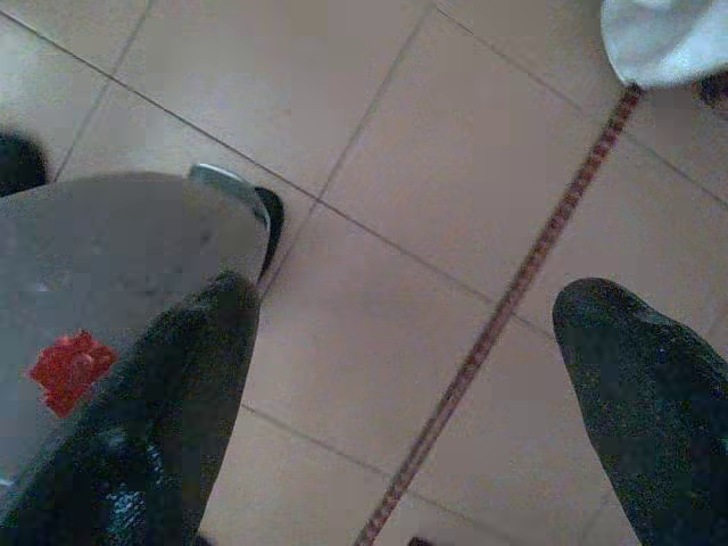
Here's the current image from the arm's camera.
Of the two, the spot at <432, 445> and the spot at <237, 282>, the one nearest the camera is the spot at <237, 282>.
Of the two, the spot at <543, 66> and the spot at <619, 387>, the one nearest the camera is the spot at <619, 387>.
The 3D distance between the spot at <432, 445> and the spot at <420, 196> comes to thirty-seven centimetres.
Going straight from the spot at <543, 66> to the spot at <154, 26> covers forty-nine centimetres.
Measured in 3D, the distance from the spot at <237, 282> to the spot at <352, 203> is fifty-three centimetres.
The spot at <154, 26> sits fifty-five centimetres from the camera.
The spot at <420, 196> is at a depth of sixty-two centimetres.
